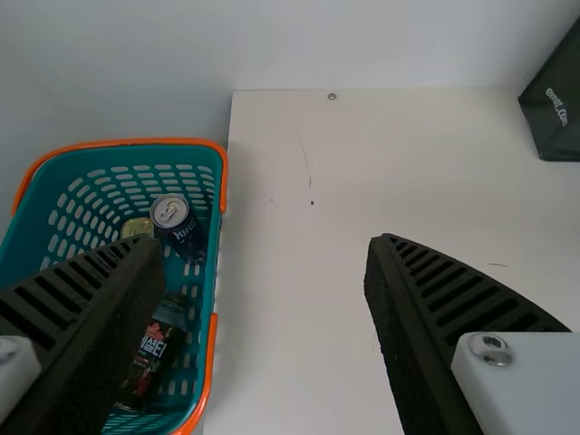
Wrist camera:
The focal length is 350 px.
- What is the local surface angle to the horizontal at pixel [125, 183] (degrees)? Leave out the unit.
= 83
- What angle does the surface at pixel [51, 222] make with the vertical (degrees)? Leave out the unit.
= 6
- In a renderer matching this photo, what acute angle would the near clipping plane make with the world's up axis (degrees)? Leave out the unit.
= 64
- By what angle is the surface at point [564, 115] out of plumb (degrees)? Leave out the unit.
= 1
